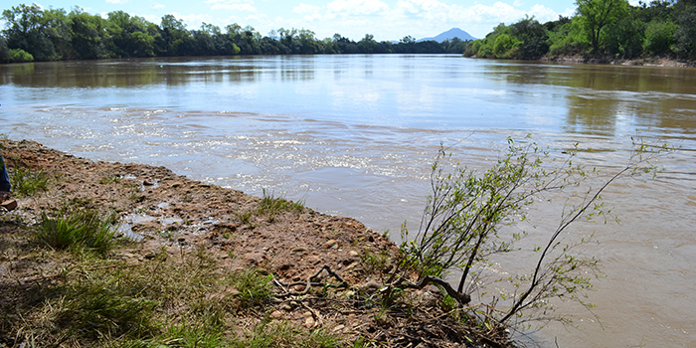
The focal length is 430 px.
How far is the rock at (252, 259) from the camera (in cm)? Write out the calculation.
Endpoints: (244, 258), (264, 258)
True size ≈ 20.0 cm
Size in pixels = 264 - 244 = 20 px
Distance = focal length × true size / size in pixels = 430 × 20.0 / 20 = 430.0 cm
